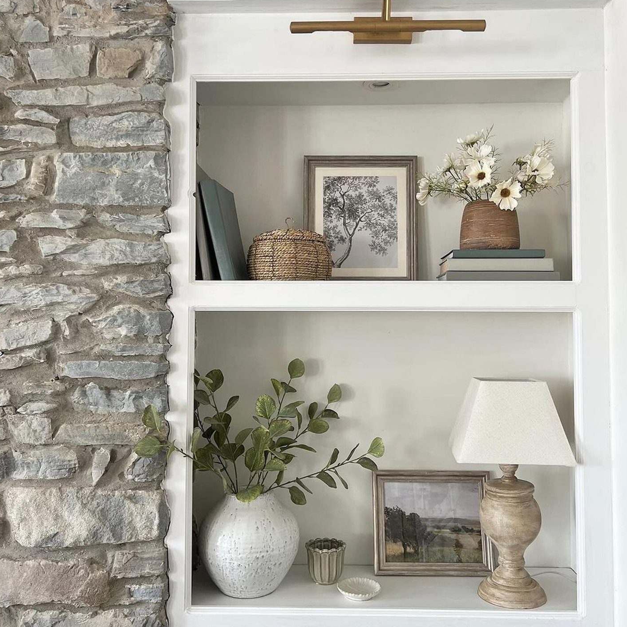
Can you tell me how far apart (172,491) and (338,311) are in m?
0.65

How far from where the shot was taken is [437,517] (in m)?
1.70

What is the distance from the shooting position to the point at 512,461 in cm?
143

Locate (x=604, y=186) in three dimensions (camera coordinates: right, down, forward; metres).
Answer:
(0.70, -0.30, 1.47)

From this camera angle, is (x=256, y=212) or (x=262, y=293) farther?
(x=256, y=212)

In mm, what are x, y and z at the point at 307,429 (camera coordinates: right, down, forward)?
(-16, 299, 1577)

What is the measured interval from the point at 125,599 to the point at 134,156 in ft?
3.40

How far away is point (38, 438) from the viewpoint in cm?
143

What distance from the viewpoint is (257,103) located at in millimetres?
1794

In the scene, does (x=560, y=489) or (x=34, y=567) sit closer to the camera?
(x=34, y=567)

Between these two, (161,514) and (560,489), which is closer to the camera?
(161,514)

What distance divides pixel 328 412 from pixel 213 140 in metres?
0.86

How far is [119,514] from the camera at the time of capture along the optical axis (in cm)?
142

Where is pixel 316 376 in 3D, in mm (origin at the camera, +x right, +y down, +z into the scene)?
(9, 183, 1772)

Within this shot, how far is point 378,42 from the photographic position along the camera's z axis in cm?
146

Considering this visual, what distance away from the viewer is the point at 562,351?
1750 millimetres

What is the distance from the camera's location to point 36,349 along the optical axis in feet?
4.73

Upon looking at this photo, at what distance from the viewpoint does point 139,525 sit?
56.0 inches

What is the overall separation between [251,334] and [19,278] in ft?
2.06

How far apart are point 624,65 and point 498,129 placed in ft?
1.42

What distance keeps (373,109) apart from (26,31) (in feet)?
3.03
